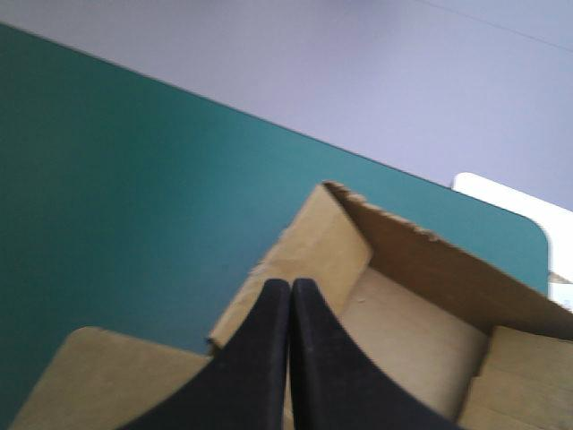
The front-to-back separation from the spot at pixel 4,402 back to the spot at pixel 66,206 is 108 millimetres.
The spot at pixel 389,325 is at a depth of 468 millimetres.
The spot at pixel 200,159 has a depth from the camera of 553 millimetres.
A straight line from the spot at pixel 277,142 to the spot at pixel 485,233 would be 283 millimetres long.
Looking at the spot at pixel 449,47 and the spot at pixel 277,142, the camera sits closer to the spot at pixel 277,142.
